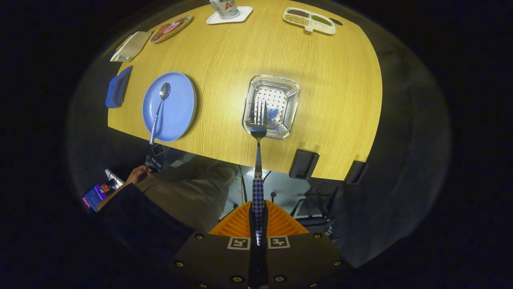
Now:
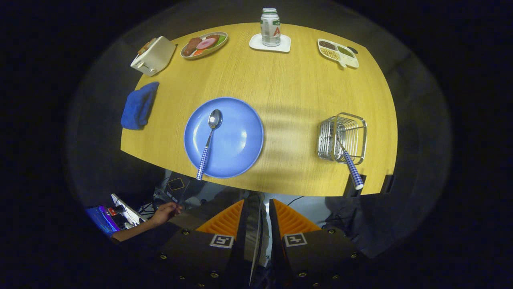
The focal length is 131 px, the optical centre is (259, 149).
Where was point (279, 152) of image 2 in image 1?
[215, 118]
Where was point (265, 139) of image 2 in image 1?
[200, 106]
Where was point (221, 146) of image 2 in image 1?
[168, 115]
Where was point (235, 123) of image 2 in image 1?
[178, 93]
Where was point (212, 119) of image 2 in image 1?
[162, 92]
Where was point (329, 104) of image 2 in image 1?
[275, 67]
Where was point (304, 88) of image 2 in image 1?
[249, 52]
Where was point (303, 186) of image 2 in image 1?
[237, 154]
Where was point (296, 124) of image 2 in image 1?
[232, 89]
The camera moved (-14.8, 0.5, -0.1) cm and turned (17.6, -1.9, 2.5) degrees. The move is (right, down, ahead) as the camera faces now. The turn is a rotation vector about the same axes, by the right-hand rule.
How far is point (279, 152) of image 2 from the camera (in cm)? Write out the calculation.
In image 1: (215, 118)
Lens distortion: too large to triangulate
Depth by eye ≈ 30.8 cm
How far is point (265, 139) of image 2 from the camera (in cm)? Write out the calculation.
In image 1: (200, 106)
Lens distortion: too large to triangulate
Depth by eye ≈ 31.3 cm
